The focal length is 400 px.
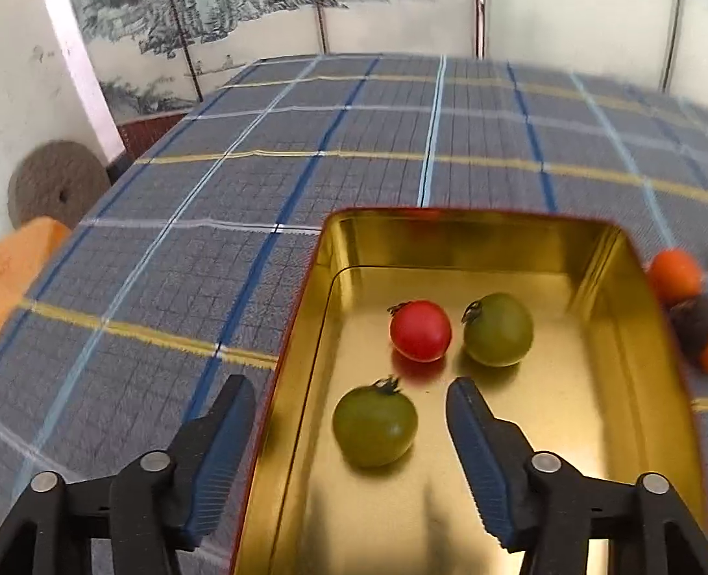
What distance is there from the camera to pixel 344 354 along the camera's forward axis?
0.216m

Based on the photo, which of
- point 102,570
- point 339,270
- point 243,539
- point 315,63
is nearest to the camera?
point 243,539

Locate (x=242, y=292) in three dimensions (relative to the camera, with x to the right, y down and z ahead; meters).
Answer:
(-0.073, 0.003, 0.254)

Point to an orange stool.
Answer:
[3, 288]

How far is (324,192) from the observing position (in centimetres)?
31.8

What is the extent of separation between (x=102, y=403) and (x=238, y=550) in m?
0.150

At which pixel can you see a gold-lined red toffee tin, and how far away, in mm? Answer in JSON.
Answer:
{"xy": [477, 216], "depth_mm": 210}

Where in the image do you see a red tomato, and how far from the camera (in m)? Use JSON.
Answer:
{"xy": [420, 330], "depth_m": 0.191}

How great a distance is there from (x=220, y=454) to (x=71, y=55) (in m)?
1.814

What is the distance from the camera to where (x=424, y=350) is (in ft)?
0.625

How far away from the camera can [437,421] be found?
0.185m

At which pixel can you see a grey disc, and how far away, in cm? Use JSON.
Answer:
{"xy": [55, 184], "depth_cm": 115.5}

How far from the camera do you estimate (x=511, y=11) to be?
0.692m

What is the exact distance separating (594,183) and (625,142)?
12.1 centimetres

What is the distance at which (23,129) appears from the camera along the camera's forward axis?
102.6 cm

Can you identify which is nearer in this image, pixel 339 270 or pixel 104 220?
pixel 339 270

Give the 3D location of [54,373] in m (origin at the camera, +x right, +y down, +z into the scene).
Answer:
(-0.213, 0.063, 0.220)

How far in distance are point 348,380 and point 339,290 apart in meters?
0.058

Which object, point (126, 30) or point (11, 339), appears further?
point (126, 30)

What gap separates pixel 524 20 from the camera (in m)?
0.697

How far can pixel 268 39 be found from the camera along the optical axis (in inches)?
41.32
